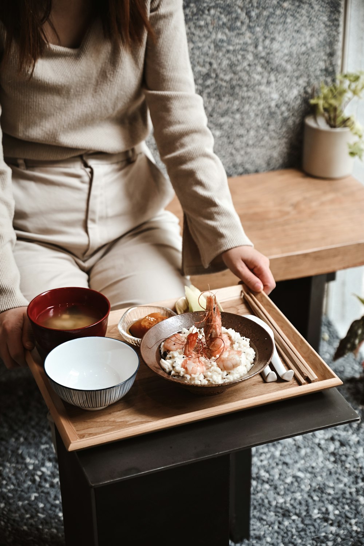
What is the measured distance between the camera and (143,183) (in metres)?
1.42

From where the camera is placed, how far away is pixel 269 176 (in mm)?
2082

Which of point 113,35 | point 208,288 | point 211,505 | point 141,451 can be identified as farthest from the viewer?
point 208,288

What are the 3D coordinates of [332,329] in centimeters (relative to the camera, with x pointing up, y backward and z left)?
(-23, -222, -62)

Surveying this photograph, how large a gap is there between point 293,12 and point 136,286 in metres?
1.18

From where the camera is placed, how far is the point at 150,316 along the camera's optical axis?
3.35 ft

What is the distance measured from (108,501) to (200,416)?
0.93ft

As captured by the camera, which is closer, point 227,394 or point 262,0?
point 227,394

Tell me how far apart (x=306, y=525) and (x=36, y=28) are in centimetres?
136

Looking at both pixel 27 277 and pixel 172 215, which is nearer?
pixel 27 277

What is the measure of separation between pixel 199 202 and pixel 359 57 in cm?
113

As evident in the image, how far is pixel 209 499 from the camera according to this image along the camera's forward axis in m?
1.03

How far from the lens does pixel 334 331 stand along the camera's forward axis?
221cm

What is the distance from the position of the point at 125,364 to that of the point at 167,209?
1.05m

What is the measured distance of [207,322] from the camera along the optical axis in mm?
896

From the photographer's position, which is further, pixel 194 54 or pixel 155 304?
pixel 194 54

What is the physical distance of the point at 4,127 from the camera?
1293 mm

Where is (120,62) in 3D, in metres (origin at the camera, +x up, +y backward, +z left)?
(0.50, -1.28, 0.15)

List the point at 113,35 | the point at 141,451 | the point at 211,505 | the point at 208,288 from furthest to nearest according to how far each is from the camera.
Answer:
the point at 208,288 → the point at 113,35 → the point at 211,505 → the point at 141,451

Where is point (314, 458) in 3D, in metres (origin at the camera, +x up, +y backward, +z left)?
(-0.55, -1.61, -0.39)

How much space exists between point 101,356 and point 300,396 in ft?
1.07

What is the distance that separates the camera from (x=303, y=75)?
197cm

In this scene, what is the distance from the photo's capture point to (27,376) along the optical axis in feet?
6.31
